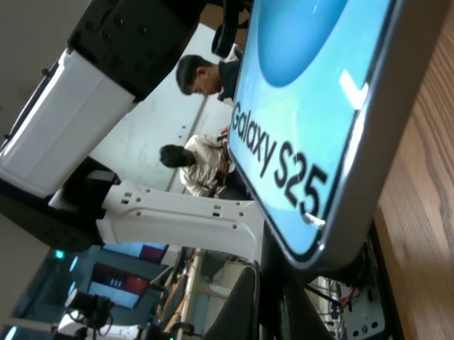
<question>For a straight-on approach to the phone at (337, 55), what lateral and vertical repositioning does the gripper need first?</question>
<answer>Right by 1.0 cm, up by 6.8 cm</answer>
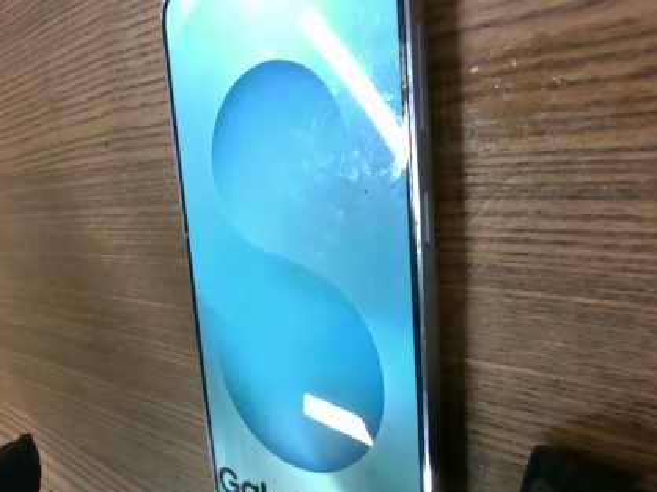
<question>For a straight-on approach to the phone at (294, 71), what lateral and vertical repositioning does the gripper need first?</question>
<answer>Right by 0.2 cm, up by 6.7 cm</answer>
